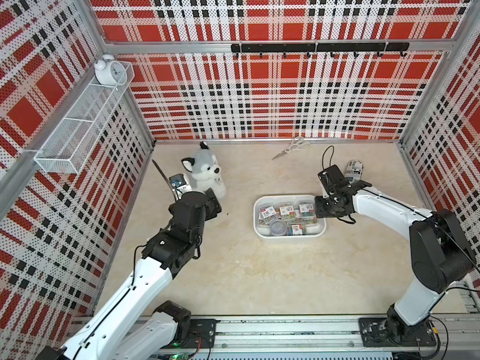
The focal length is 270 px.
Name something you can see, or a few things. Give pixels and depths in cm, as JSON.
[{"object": "black hook rail", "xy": [307, 48], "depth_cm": 90.4}, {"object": "white wire mesh shelf", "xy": [68, 150], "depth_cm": 69.5}, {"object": "white handled scissors", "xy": [297, 142], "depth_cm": 122.6}, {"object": "aluminium base rail", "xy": [289, 345], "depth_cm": 74.1}, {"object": "white alarm clock", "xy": [108, 71], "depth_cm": 81.1}]
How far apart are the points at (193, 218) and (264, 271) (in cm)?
39.4
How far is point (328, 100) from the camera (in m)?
1.13
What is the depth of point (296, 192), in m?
1.07
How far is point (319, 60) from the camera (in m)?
0.98
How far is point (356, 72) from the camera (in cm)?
102.7
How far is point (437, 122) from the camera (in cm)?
105.6
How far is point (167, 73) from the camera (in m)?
1.01
